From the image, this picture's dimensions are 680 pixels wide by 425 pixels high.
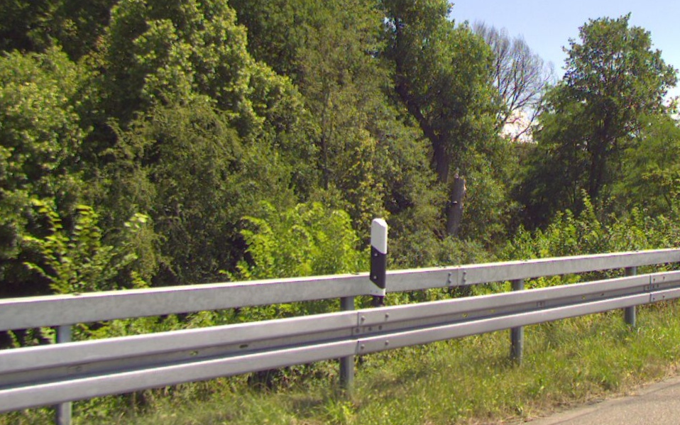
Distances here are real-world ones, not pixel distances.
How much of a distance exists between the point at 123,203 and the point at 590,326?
1390 centimetres

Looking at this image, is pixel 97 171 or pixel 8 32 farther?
pixel 8 32

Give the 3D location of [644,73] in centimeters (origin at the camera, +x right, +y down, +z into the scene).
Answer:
(2044, -897, 4523)

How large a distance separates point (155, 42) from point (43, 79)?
5.25 meters

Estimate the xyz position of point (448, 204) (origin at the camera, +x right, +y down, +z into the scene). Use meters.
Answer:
(7.82, -0.51, 49.65)

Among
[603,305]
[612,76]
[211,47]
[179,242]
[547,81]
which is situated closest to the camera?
[603,305]

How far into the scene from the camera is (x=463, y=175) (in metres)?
45.4

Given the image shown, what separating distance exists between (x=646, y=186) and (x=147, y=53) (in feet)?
86.3

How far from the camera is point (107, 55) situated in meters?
28.2

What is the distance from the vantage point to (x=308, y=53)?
2789 centimetres

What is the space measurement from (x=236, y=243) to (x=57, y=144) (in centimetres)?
700

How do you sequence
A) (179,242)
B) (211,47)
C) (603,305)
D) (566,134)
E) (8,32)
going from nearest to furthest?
(603,305) < (179,242) < (211,47) < (8,32) < (566,134)

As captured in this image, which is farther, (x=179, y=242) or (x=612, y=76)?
(x=612, y=76)

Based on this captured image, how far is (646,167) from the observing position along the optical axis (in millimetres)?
37972

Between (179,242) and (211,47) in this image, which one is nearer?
(179,242)

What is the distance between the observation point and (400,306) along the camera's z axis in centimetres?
907

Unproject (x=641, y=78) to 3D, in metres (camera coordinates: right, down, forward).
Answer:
(19.64, -8.44, 44.06)

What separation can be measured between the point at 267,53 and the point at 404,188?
1101 cm

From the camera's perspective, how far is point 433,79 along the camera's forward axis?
47.8 metres

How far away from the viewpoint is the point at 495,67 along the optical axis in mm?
61000

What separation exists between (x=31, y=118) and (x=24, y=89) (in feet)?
4.20

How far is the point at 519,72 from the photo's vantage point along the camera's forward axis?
68.1m

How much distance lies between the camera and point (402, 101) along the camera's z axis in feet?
176
